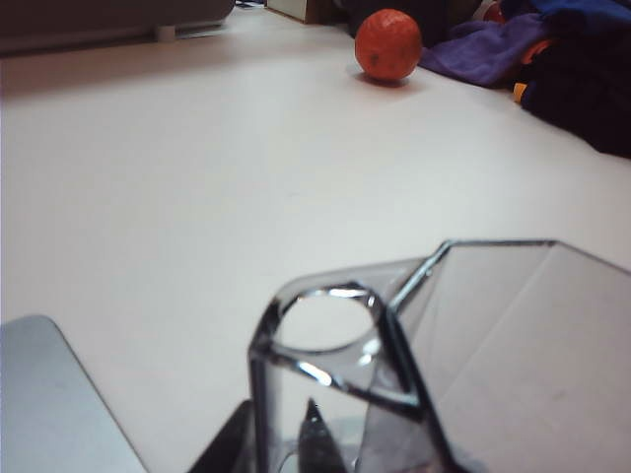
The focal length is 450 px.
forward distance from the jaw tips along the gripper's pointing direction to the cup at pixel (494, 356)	10cm
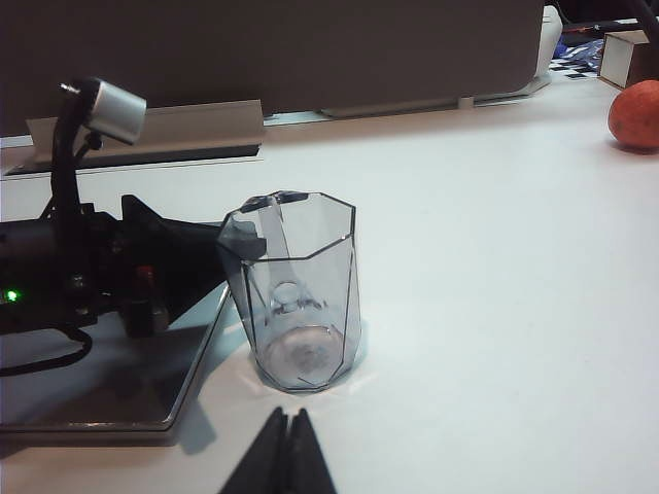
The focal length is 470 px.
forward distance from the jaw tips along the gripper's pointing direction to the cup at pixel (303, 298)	13cm
